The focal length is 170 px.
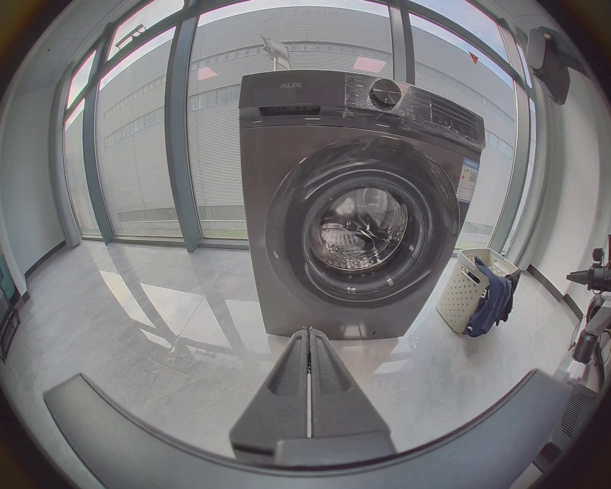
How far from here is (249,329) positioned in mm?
651

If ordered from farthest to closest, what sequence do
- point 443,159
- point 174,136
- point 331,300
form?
point 174,136
point 331,300
point 443,159

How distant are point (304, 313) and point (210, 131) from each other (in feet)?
4.056

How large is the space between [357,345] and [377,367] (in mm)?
119

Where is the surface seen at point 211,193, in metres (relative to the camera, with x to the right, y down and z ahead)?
(-0.688, -0.377, 1.101)

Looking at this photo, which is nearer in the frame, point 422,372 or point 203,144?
point 422,372

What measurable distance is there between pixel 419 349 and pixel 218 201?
4.877 ft

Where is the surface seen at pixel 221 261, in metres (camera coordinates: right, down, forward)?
(-0.588, 0.119, 1.091)

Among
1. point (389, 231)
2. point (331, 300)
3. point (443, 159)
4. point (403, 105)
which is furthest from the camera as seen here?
point (331, 300)

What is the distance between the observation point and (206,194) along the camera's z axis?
110.7 cm

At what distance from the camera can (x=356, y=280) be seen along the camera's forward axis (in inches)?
18.33

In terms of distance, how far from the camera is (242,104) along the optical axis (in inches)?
10.13

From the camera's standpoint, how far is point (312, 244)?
0.422 metres

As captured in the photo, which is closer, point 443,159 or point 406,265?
point 443,159

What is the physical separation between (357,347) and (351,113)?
2.467 ft

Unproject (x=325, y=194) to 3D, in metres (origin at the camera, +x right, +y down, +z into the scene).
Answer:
(0.042, -0.103, 0.330)

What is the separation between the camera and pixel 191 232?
113.9 centimetres

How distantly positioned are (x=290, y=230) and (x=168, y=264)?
117.5 centimetres

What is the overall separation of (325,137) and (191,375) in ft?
2.753

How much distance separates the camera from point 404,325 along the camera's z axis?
0.551m

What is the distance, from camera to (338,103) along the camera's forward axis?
248mm

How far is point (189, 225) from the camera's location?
1113 mm

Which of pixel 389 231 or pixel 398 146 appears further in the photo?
pixel 389 231
